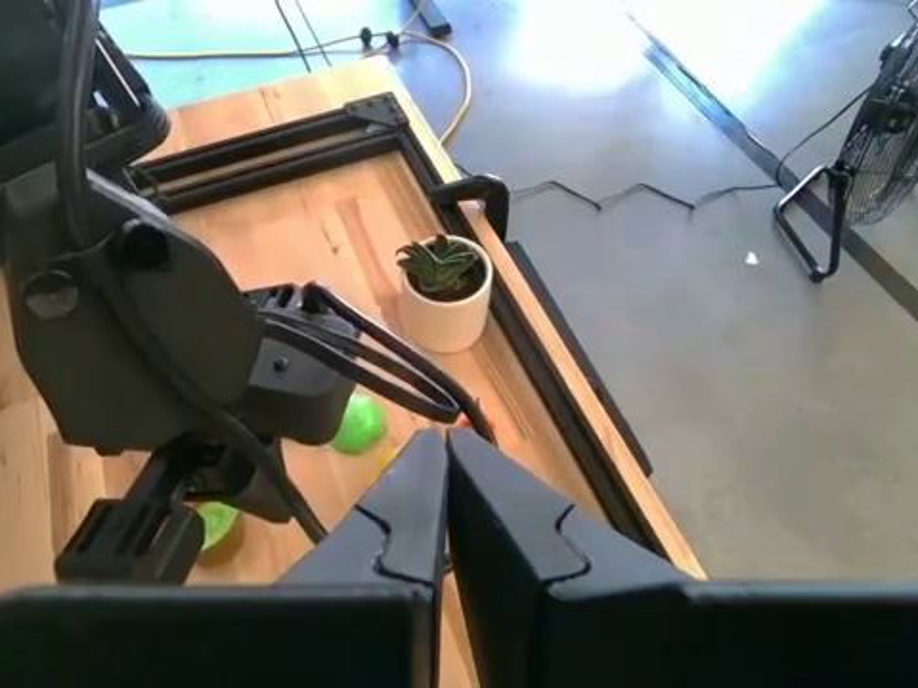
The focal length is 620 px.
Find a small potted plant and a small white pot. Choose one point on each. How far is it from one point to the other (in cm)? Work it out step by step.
Small potted plant: pixel (442, 260), depth ≈ 50.7 cm
Small white pot: pixel (442, 323), depth ≈ 51.7 cm
Gap in the image plane ≈ 5.1 cm
Depth gap = 51.7 − 50.7 = 1.0 cm
Distance = √(gap in the image plane² + depth gap²) = √(5.1² + 1.0²) = 5.2 cm
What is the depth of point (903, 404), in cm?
141.1
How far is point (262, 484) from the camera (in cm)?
30.8
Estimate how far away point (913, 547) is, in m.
1.240
